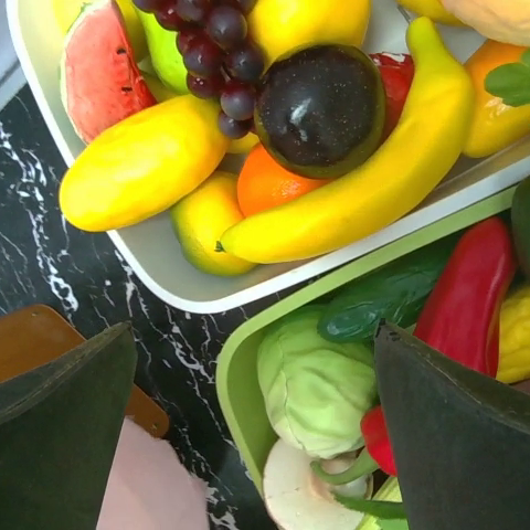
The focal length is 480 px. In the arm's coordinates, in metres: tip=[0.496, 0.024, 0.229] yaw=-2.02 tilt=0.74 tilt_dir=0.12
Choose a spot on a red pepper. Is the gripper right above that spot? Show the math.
Red pepper: pixel (458, 320)
Spot straight below the gripper: (358, 248)
Offset right in the picture: about 0.055 m
Offset up in the picture: about -0.027 m
Picture right, in the arm's axes = (cos(yaw), sin(yaw)) = (cos(-2.02), sin(-2.02)) = (-0.434, -0.901)
Picture up, in the arm's axes = (-sin(yaw), cos(yaw)) = (0.901, -0.434)
Move = offset right * picture right + offset up * picture up = 0.055 * (-0.434, -0.901) + (-0.027) * (0.901, -0.434) = (-0.048, -0.038) m
Target = tip + move = (0.496, 0.024) + (-0.048, -0.038) = (0.448, -0.014) m
Distance to move = sqrt((-0.048)^2 + (-0.038)^2) = 0.061 m
Lined up (within 0.02 m)? 0.061 >= 0.02, so no
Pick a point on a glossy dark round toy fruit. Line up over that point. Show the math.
Glossy dark round toy fruit: pixel (321, 91)
Spot straight below the gripper: (358, 248)
Offset right in the picture: about -0.011 m
Offset up in the picture: about 0.078 m
Picture right, in the arm's axes = (cos(yaw), sin(yaw)) = (cos(-2.02), sin(-2.02)) = (-0.434, -0.901)
Picture up, in the arm's axes = (-sin(yaw), cos(yaw)) = (0.901, -0.434)
Move = offset right * picture right + offset up * picture up = -0.011 * (-0.434, -0.901) + 0.078 * (0.901, -0.434) = (0.075, -0.024) m
Target = tip + move = (0.496, 0.024) + (0.075, -0.024) = (0.571, 0.000) m
Distance to move = sqrt(0.075^2 + (-0.024)^2) = 0.079 m
Lined up before the move (within 0.02 m)? 0.079 >= 0.02, so no
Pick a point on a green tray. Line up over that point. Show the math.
Green tray: pixel (236, 380)
Spot straight below the gripper: (358, 248)
Offset right in the picture: about -0.082 m
Offset up in the picture: about -0.103 m
Picture right, in the arm's axes = (cos(yaw), sin(yaw)) = (cos(-2.02), sin(-2.02)) = (-0.434, -0.901)
Picture up, in the arm's axes = (-sin(yaw), cos(yaw)) = (0.901, -0.434)
Move = offset right * picture right + offset up * picture up = -0.082 * (-0.434, -0.901) + (-0.103) * (0.901, -0.434) = (-0.057, 0.119) m
Target = tip + move = (0.496, 0.024) + (-0.057, 0.119) = (0.439, 0.143) m
Distance to move = sqrt((-0.057)^2 + 0.119^2) = 0.132 m
Lined up before the move (within 0.02 m)? 0.132 >= 0.02, so no
